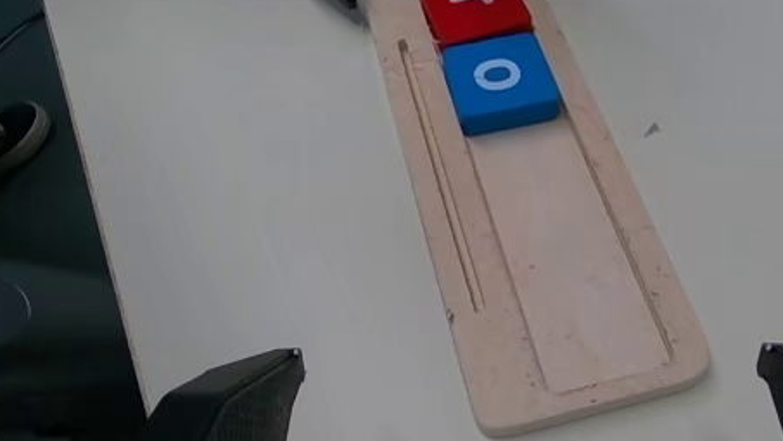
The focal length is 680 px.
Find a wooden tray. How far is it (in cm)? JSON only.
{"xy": [574, 324], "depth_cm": 17.5}
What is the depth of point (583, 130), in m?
0.205
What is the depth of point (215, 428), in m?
0.072
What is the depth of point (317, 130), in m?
0.211
